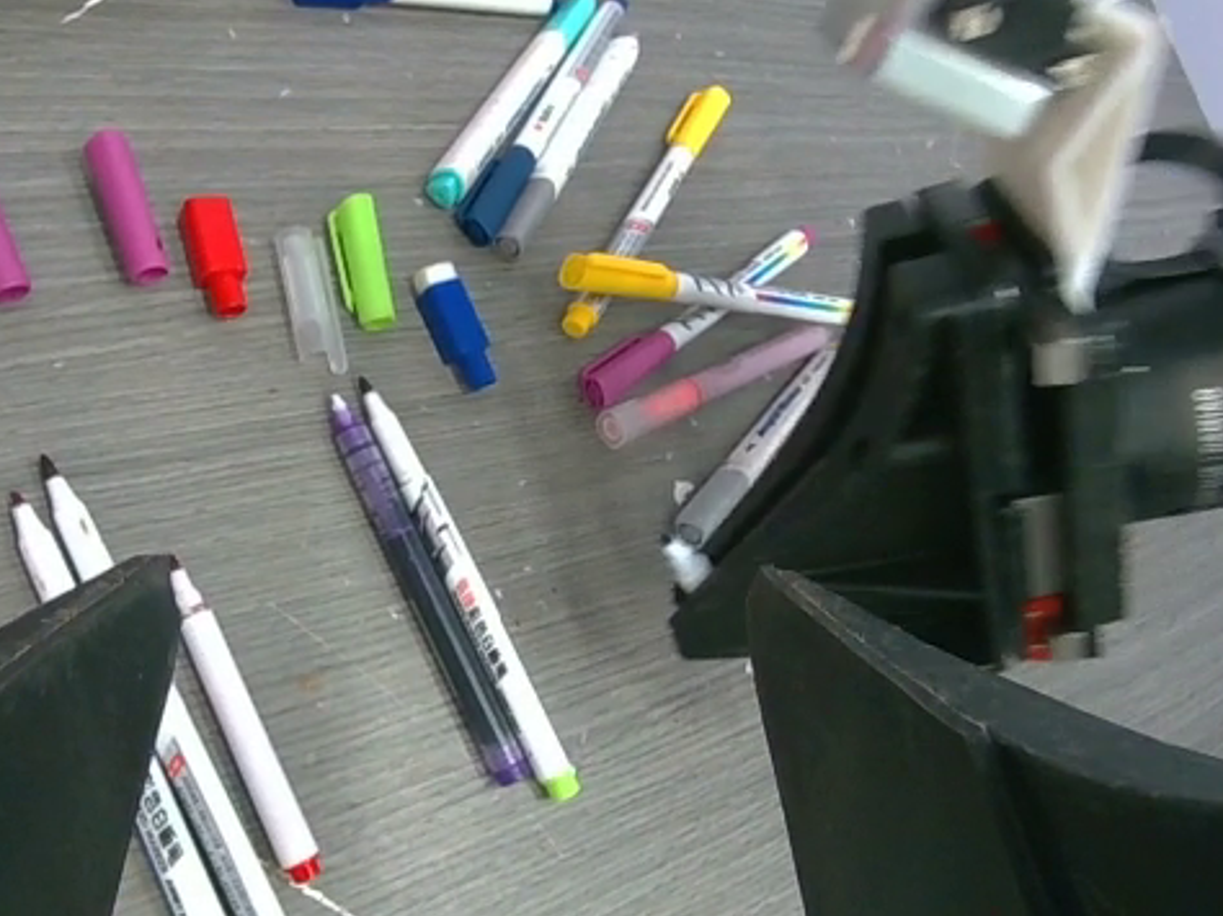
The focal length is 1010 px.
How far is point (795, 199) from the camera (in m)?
0.42
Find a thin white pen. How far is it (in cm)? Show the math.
Pixel: (465, 589)
Edges: (371, 386), (567, 799)
Size in pixels = √((567 - 371)² + (799 - 386)²) = 457 px
True size ≈ 13.0 cm
Distance = focal length × true size / size in pixels = 1010 × 13.0 / 457 = 28.7 cm
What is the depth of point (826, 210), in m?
0.43
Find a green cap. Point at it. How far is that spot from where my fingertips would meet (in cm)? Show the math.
Where the fingertips would meet: at (460, 585), depth ≈ 14.9 cm
Green cap: at (357, 236), depth ≈ 30.5 cm
Ahead = object depth - fingertip depth = 30.5 - 14.9 = 15.6 cm
Right of the fingertips ≈ -3.3 cm
Down from the fingertips ≈ -8.8 cm
Straight-line distance = √(ahead² + right² + down²) = √(15.6² + (-3.3)² + (-8.8)²) = 18.2 cm
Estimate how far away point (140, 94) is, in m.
0.30
